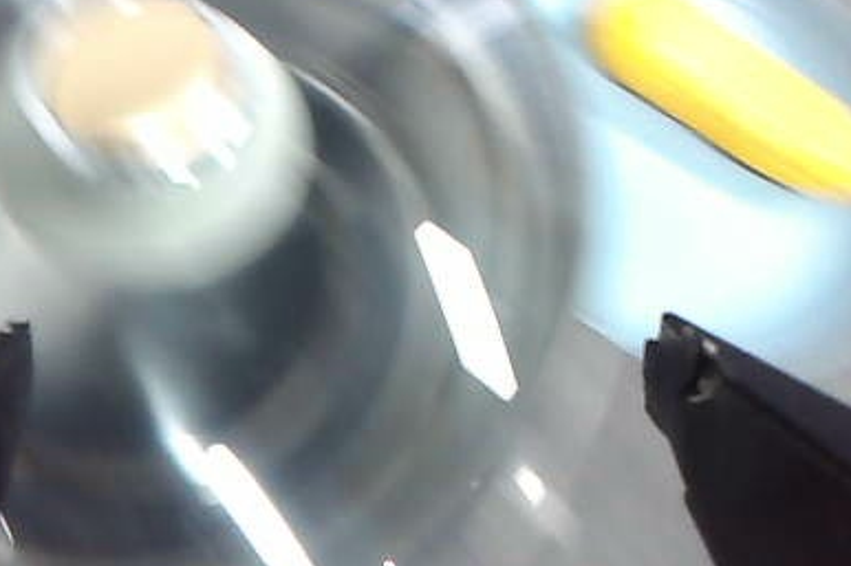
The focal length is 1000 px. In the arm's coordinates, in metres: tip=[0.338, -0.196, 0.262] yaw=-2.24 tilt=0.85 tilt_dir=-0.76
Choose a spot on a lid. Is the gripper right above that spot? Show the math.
Lid: at (93, 216)
Going straight down, the gripper lands at: (273, 555)
Error right in the image: about -0.048 m
Error up in the image: about 0.055 m
Image right, in the arm's axes = (cos(yaw), sin(yaw)) = (cos(-2.24), sin(-2.24)) = (-0.620, -0.784)
Image up, in the arm's axes = (-sin(yaw), cos(yaw)) = (0.784, -0.620)
Move = error right * image right + error up * image up = -0.048 * (-0.620, -0.784) + 0.055 * (0.784, -0.620) = (0.073, 0.004) m
Target = tip + move = (0.338, -0.196) + (0.073, 0.004) = (0.411, -0.192) m
Distance to move = sqrt(0.073^2 + 0.004^2) = 0.073 m
Lined up (within 0.02 m)? 0.073 >= 0.02, so no
